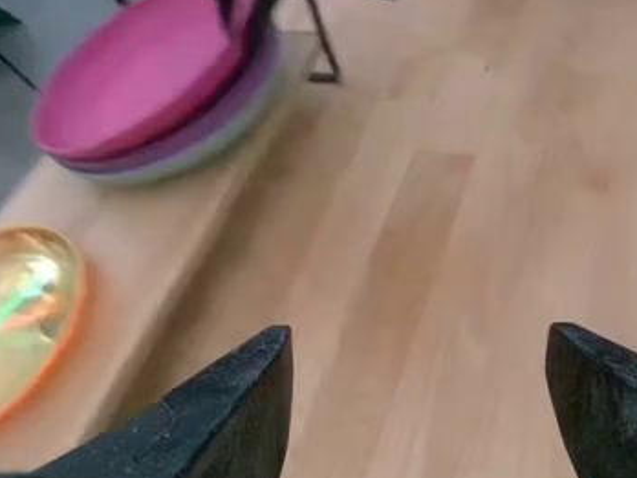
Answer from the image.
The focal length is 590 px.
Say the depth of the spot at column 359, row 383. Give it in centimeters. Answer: around 34.3 cm
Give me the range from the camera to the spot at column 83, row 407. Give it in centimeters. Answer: around 34.0 cm
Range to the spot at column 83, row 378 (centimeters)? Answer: around 35.3 cm
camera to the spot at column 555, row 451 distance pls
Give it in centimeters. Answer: around 28.6 cm
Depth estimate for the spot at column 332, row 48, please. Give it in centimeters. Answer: around 50.6 cm
